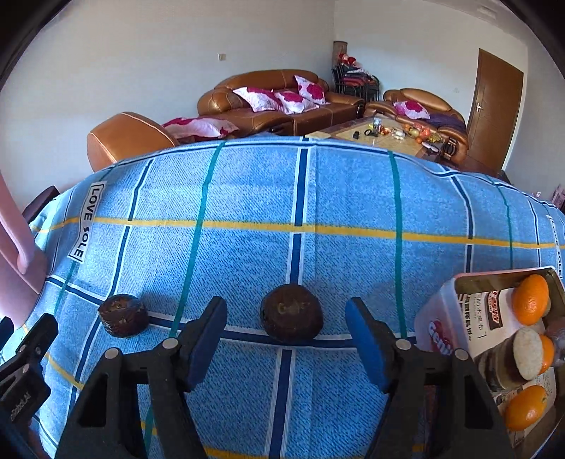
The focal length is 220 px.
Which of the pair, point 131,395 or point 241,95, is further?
point 241,95

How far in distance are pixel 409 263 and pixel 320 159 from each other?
0.110m

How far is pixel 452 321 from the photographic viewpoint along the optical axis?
0.276 ft

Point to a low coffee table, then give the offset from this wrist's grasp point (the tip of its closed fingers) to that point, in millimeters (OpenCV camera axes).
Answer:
(381, 140), offset (646, -723, 1101)

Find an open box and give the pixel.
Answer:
[494, 275]

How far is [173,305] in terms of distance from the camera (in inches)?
5.48

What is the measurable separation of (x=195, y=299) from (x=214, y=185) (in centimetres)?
9.1

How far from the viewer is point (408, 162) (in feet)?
0.540

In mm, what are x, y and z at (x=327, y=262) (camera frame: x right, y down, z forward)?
(30, 13, 150)

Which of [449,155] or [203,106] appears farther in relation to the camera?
[449,155]

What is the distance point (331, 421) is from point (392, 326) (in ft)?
0.244

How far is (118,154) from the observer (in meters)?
0.630

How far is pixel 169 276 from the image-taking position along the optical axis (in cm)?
14.9

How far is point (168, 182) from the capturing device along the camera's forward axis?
0.567ft

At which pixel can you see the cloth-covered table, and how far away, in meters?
(318, 198), 0.160 meters

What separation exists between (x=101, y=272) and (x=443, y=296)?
0.885 ft

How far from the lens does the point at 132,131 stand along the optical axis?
0.678 m

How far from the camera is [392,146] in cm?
116.4

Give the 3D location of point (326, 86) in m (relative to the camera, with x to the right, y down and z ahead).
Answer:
(0.639, -2.384, 2.637)

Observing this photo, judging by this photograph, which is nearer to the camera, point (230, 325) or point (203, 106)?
point (230, 325)
